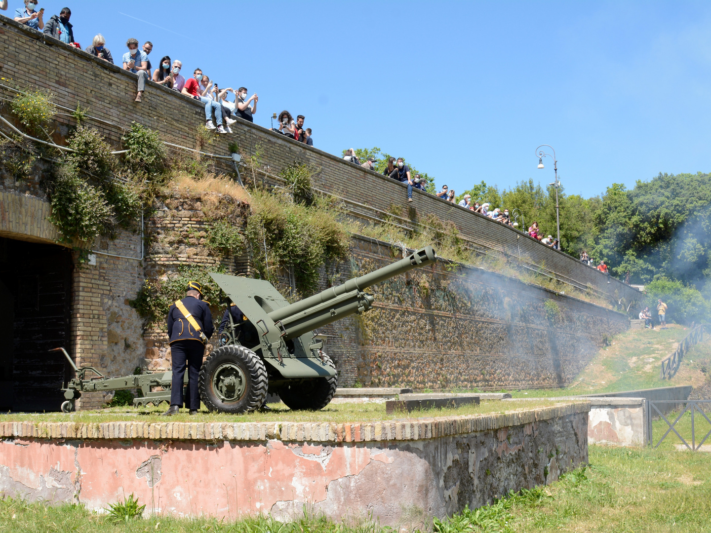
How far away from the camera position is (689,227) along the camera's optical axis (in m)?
46.4

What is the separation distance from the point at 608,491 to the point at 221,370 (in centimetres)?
484

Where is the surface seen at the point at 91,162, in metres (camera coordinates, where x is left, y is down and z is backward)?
(4.46, -1.76, -12.01)

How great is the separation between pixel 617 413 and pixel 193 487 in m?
9.97

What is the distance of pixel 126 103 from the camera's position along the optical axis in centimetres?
1332

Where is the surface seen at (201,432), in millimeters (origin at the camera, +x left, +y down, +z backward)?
(1353, 1453, -6265)

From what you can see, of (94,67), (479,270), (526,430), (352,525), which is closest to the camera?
(352,525)

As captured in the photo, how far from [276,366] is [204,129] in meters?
7.99

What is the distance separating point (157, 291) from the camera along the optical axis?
12.6 m

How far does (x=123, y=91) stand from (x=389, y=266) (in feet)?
24.0

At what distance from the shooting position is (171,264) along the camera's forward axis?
12.7 m

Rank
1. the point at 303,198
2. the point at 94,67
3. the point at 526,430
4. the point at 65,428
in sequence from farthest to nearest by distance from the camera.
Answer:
the point at 303,198 → the point at 94,67 → the point at 526,430 → the point at 65,428

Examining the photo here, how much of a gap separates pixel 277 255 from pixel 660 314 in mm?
33213

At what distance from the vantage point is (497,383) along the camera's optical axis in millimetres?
24409

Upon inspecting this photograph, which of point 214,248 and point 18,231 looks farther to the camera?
point 214,248

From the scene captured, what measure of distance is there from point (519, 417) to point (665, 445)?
24.5 ft

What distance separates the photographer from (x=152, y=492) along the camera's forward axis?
646 cm

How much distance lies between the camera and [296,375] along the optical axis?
880cm

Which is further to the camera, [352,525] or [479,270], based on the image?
[479,270]

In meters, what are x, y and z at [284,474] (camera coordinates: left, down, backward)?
(0.59, 1.73, -5.96)

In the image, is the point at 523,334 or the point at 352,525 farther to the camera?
the point at 523,334

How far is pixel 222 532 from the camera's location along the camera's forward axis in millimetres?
5649

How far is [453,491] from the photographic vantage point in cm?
628
